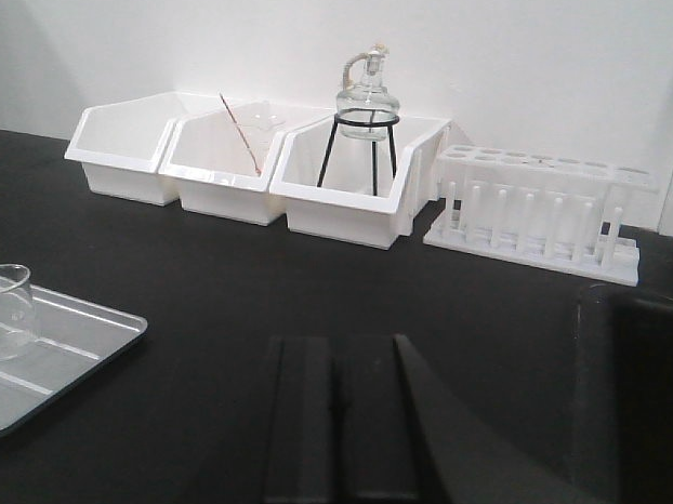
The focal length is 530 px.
What's the z-distance of the tray at pixel (x=55, y=354) from the camera? Answer in cm.
The image puts the tray at pixel (x=55, y=354) at a depth of 43.0 cm.
distance camera pixel (x=608, y=454)
Answer in cm.
Seen from the camera, pixel (x=608, y=454) lies at a depth of 33.2 cm.
Quick one: depth of pixel (x=448, y=432)? Answer in cm.
The distance between the lens and pixel (x=448, y=432) is 8.1 cm.
ok so pixel (x=3, y=96) and pixel (x=197, y=306), which one is further away from the camera in this shot
Seen from the camera, of pixel (x=3, y=96) and pixel (x=197, y=306) the further one is pixel (x=3, y=96).
Guess how far pixel (x=300, y=228) is from the lens. Answer in cm.
In this image, the depth of pixel (x=300, y=228) is roughly 65.2 cm.
Which is the far one, pixel (x=604, y=157) or pixel (x=25, y=329)?
In terms of distance to the camera, between pixel (x=604, y=157) and pixel (x=25, y=329) the larger belongs to pixel (x=604, y=157).
